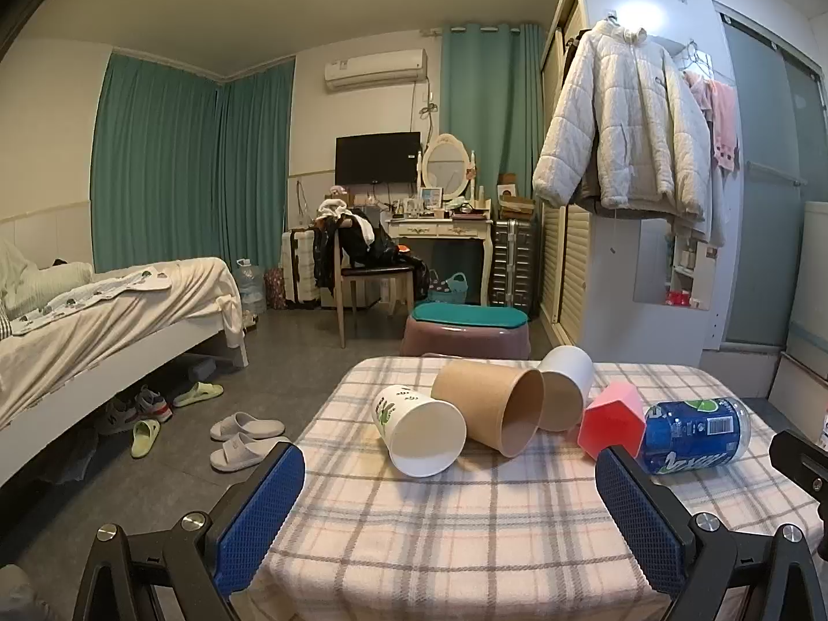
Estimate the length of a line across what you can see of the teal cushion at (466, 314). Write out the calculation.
Real span ≈ 30.8 cm
Endpoints: (414, 311), (527, 319)
Apparent span = sqrt((527 - 414)^2 + (319 - 311)^2) = 113 px
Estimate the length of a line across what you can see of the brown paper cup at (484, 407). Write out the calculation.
Real span ≈ 7.3 cm
Endpoints: (480, 442), (491, 364)
Apparent span = sqrt((491 - 480)^2 + (442 - 364)^2) = 79 px
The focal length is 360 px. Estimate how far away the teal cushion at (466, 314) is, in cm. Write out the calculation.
Depth = focal length * real span / apparent span = 360 * 30.8 / 113 = 98.1 cm
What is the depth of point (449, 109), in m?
2.430
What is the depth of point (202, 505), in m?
0.789
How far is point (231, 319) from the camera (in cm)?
149.5
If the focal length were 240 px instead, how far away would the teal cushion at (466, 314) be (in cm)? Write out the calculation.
Depth = focal length * real span / apparent span = 240 * 30.8 / 113 = 65.4 cm
